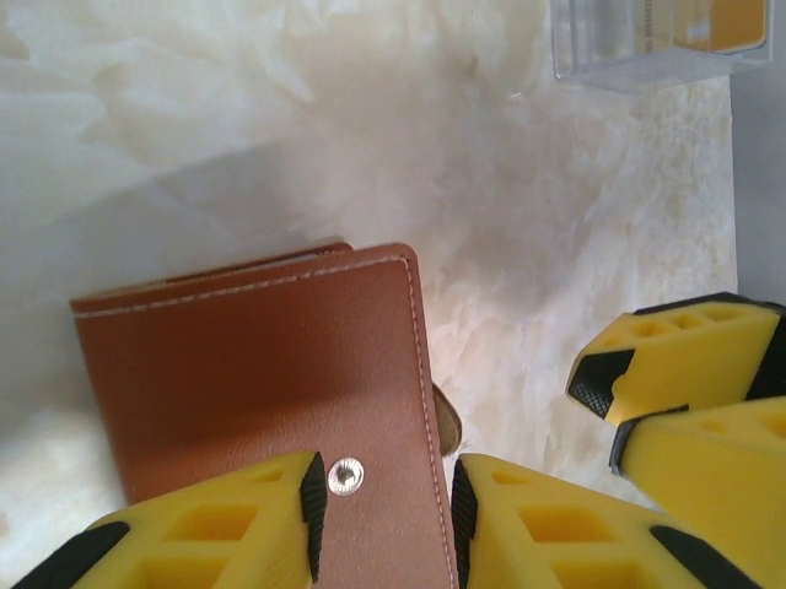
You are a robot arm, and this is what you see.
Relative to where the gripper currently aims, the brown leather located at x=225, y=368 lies 36 mm to the left and 12 mm up.
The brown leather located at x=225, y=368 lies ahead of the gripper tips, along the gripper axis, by 18 mm.
